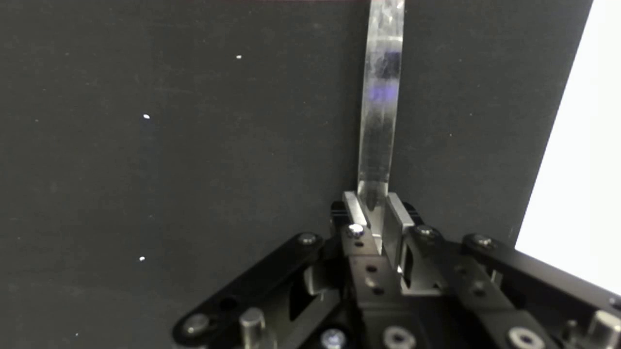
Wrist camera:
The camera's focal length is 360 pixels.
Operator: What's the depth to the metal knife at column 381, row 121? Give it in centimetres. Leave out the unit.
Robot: 15.4
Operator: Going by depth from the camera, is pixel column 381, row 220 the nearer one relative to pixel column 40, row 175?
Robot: yep
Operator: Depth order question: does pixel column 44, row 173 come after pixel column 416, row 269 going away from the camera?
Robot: yep
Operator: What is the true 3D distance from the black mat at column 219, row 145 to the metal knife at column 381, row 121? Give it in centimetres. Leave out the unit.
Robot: 8.3
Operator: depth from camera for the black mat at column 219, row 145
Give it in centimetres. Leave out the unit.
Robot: 18.3
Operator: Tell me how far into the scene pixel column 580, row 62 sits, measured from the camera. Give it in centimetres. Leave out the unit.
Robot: 16.4
